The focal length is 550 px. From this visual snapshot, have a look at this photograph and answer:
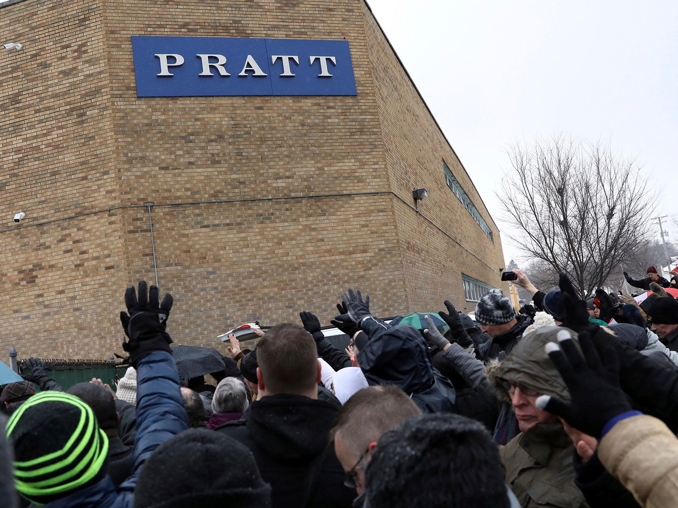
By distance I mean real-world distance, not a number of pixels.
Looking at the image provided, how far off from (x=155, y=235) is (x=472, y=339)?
825 cm

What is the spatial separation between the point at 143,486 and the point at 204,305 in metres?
10.5

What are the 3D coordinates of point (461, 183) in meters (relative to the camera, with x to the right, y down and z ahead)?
(6.25, -3.60, 28.27)

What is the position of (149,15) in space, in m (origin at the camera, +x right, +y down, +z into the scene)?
(-4.17, -5.25, 12.19)

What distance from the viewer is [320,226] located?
12.6 metres

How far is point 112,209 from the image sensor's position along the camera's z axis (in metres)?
11.3

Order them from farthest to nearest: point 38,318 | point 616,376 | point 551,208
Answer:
point 551,208 → point 38,318 → point 616,376

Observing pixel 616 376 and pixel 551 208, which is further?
pixel 551 208

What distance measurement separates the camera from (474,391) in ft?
11.3

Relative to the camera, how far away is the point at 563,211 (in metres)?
18.0

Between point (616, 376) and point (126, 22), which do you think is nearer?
point (616, 376)

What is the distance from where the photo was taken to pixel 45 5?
1218 centimetres

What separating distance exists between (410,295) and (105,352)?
684cm

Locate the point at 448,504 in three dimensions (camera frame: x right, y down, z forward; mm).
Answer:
(235, 538, 1189)

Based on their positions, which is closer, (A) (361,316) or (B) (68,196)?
(A) (361,316)

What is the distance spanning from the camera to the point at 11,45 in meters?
12.2

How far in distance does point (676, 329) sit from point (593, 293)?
13697 millimetres

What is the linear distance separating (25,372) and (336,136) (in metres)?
8.23

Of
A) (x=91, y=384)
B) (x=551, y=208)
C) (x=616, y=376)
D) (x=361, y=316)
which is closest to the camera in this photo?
(x=616, y=376)

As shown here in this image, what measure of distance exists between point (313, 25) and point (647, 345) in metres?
11.3

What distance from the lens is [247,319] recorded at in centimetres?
1178

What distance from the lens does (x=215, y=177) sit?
1207 cm

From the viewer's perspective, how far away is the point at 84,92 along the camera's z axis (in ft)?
38.7
